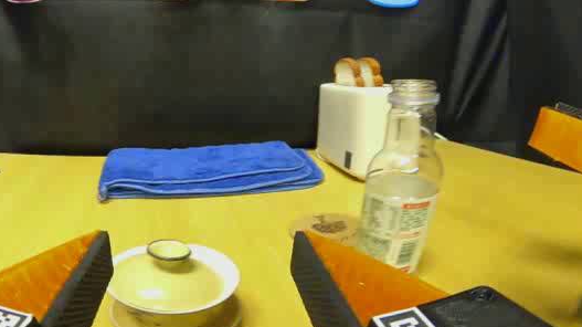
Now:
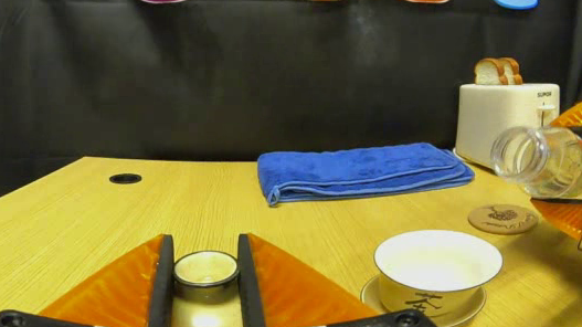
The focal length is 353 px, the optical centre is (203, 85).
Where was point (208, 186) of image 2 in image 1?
[57, 180]
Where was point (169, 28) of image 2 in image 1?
[29, 27]
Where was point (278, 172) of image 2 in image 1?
[115, 169]
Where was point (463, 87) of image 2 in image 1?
[322, 87]
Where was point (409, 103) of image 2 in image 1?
[268, 101]
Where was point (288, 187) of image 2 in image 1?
[117, 184]
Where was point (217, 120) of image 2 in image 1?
[71, 117]
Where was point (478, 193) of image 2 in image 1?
[319, 198]
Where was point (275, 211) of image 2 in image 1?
[102, 208]
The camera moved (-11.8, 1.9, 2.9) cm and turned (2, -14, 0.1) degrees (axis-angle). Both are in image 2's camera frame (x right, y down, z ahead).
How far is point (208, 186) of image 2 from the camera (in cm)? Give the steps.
In image 1: (57, 180)
Lens distortion: too large to triangulate
Depth by eye ~ 52.7 cm
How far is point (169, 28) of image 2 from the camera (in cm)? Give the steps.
In image 1: (29, 27)
Lens distortion: too large to triangulate
Depth by eye ~ 66.4 cm
